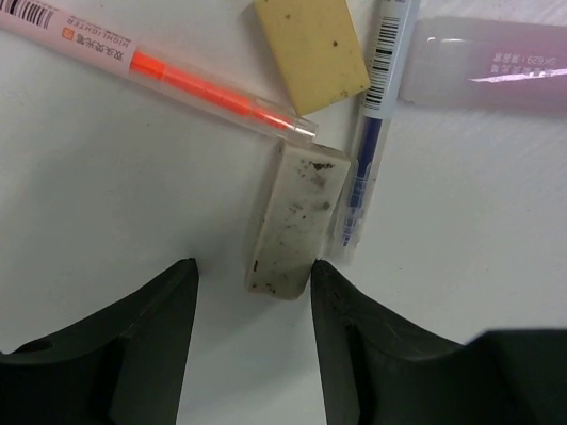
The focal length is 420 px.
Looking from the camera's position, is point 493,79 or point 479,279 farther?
point 479,279

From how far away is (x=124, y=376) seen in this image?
0.08 m

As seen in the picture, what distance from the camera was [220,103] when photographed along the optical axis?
119mm

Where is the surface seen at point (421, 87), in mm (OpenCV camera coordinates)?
(41, -37, 125)

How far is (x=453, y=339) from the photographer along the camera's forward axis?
6.78 inches

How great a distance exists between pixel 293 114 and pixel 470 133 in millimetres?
56

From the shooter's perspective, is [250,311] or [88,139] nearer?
[88,139]

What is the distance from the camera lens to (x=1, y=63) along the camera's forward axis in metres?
0.11

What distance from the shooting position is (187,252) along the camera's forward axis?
5.71 inches

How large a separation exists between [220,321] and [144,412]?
72mm

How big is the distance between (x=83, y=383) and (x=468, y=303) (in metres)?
0.15

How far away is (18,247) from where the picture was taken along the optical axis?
0.14 meters

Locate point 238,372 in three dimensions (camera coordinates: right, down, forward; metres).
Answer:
(-0.019, 0.067, 0.172)

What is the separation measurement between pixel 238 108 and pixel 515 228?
0.349ft

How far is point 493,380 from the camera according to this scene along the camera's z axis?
3.6cm

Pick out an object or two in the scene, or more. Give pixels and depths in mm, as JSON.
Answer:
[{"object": "orange-pink pen", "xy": [127, 52], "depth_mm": 112}, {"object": "dirty white eraser", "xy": [293, 217], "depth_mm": 136}, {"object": "blue pen", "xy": [377, 99], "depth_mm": 123}, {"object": "tan eraser", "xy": [313, 39], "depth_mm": 112}, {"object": "purple marker", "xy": [509, 63], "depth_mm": 123}]

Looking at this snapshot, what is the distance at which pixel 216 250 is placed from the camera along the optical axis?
14.5 centimetres

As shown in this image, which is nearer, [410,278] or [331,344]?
[331,344]
